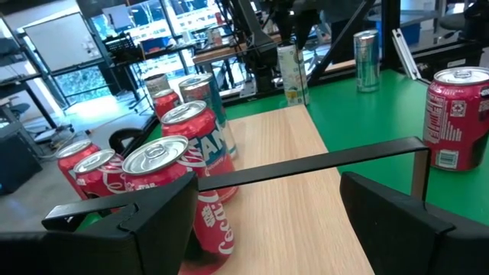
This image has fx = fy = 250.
If the robot visits the red can seen at x=455, y=132 first and then the soda can seen at x=80, y=149, which way does it travel between them, left or right?
=> Left
Suppose the frame gets spun around a half turn. Would the red can seen at x=455, y=132 then be to the left or right of the soda can seen at x=80, y=149?
=> Left
